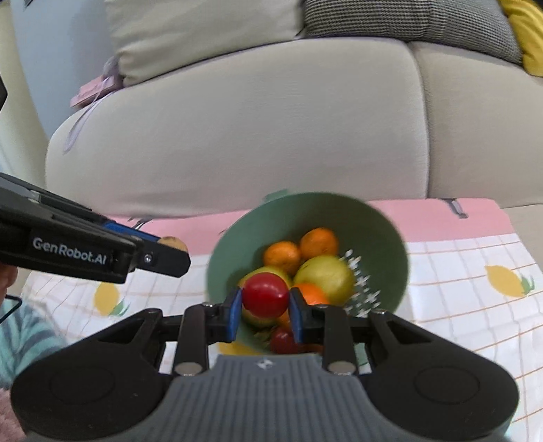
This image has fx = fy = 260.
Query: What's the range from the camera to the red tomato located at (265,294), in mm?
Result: Its depth is about 124 millimeters.
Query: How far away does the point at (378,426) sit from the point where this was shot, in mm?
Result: Depth: 36 millimeters.
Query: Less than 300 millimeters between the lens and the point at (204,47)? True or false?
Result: false
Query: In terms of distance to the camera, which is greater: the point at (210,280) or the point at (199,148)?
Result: The point at (199,148), it's more distant.
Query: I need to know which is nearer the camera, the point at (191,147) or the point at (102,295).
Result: The point at (102,295) is closest.
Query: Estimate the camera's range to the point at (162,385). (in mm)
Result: The point at (162,385) sits about 48 millimeters away.
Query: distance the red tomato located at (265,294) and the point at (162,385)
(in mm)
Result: I get 79 millimeters.
